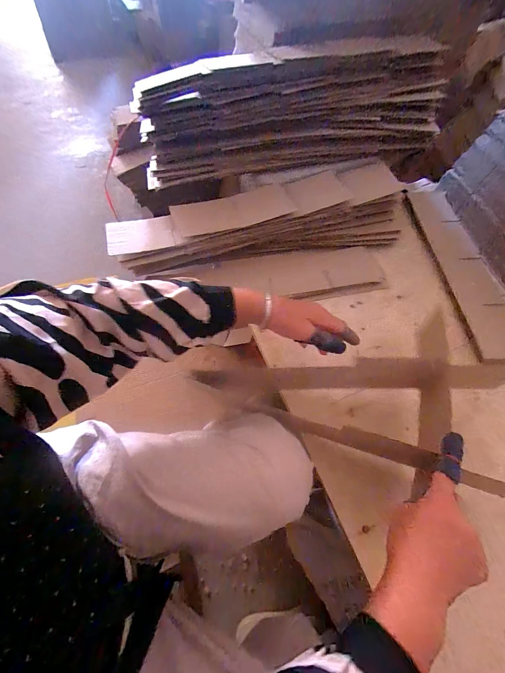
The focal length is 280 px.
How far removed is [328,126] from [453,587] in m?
0.774

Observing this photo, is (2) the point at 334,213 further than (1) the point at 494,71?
No

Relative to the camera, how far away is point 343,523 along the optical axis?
0.418 metres

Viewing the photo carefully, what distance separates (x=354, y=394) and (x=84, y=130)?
2.340 metres

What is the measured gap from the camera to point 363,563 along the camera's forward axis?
38.7 cm

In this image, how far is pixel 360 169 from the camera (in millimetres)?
652

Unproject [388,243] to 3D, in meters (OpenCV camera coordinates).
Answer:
(0.332, -0.229, 0.684)

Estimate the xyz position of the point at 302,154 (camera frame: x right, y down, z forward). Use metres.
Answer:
(0.112, -0.407, 0.623)

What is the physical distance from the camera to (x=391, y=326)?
578 mm

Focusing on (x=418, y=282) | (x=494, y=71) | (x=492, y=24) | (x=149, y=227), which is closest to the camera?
(x=149, y=227)

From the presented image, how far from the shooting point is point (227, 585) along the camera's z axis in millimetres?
639

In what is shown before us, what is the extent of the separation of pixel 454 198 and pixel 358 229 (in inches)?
12.11

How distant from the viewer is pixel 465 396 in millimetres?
519

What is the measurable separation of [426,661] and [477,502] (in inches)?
11.73

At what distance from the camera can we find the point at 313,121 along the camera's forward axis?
23.58 inches

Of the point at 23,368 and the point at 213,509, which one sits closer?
the point at 23,368

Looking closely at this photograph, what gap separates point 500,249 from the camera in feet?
2.113

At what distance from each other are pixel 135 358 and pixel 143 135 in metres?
0.477

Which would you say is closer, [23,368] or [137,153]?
[23,368]

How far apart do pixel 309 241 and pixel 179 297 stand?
0.407m

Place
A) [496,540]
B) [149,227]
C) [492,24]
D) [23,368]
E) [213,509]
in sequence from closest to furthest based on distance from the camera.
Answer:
[23,368] → [213,509] → [496,540] → [149,227] → [492,24]

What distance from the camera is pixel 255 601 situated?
0.616 meters

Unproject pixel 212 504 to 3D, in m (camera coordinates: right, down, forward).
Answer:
(-0.044, 0.186, 0.308)
